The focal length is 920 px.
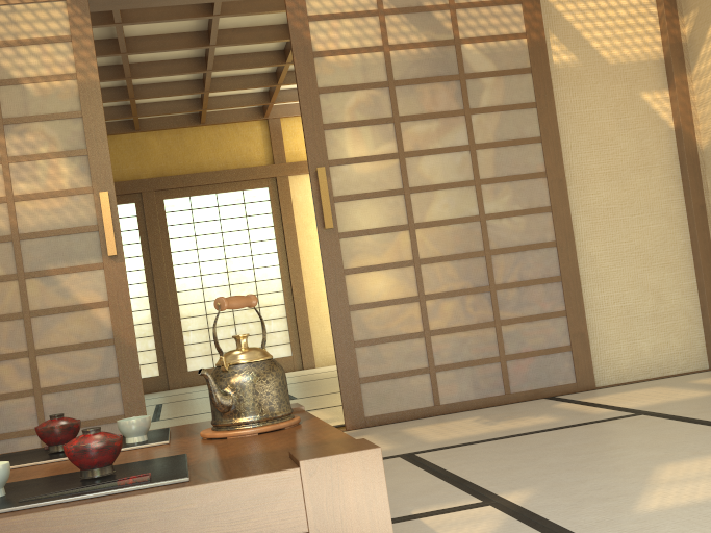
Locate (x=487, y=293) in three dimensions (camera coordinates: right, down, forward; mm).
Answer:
(669, 135, 4681)

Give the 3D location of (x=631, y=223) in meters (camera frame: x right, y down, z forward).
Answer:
(1.47, -0.23, 4.97)

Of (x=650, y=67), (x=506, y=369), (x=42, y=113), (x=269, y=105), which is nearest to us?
(x=42, y=113)

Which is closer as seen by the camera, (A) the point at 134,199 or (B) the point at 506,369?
(B) the point at 506,369

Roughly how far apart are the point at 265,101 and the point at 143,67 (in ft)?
6.21

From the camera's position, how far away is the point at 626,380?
490 cm

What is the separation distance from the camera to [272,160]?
10616 mm

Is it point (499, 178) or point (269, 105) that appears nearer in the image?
point (499, 178)

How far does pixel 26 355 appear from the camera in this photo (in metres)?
4.23

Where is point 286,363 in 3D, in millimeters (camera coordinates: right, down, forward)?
(-782, 1109, 10459)

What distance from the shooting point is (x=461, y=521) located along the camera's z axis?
2.32 m

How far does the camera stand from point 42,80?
14.2 ft

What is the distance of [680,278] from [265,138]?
6.45m

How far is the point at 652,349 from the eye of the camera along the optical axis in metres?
4.94

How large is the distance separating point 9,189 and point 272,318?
6.33m

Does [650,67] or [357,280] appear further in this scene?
[650,67]

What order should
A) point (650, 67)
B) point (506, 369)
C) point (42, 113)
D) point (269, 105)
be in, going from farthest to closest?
point (269, 105), point (650, 67), point (506, 369), point (42, 113)

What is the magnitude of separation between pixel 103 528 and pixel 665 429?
2.42m

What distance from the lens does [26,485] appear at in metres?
1.56

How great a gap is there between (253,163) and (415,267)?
6.25 metres

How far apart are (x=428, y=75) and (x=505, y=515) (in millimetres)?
2877

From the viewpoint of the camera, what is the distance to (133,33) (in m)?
7.49

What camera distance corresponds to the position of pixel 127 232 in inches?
404
